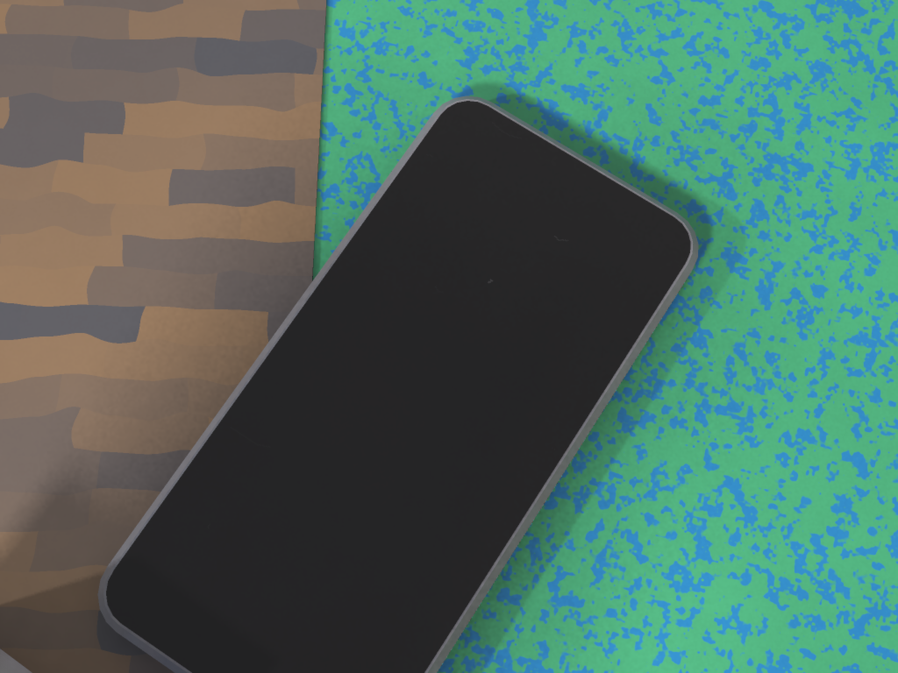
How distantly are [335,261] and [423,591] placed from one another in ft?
0.243

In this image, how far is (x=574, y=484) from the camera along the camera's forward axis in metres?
0.290

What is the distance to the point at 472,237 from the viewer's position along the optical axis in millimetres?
295

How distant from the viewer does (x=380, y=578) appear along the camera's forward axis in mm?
274

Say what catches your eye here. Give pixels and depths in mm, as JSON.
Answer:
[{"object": "phone", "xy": [405, 413], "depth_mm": 284}]

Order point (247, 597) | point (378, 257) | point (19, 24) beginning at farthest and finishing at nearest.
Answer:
point (19, 24) > point (378, 257) > point (247, 597)

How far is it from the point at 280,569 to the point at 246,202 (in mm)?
85

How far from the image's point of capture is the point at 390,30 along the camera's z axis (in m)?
0.320

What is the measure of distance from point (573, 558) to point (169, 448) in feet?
0.295

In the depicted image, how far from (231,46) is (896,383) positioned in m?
0.171

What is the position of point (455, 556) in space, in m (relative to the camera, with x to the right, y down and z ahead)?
(0.001, 0.045, 0.276)

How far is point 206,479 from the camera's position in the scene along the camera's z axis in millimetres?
279

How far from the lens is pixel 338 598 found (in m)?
0.273

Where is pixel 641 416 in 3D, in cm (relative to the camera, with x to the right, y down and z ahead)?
(4.2, 1.8, 29.4)

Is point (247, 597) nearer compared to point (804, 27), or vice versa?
point (247, 597)

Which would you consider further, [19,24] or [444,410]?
[19,24]

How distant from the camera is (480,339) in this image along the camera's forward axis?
28.9cm

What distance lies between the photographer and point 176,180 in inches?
12.08
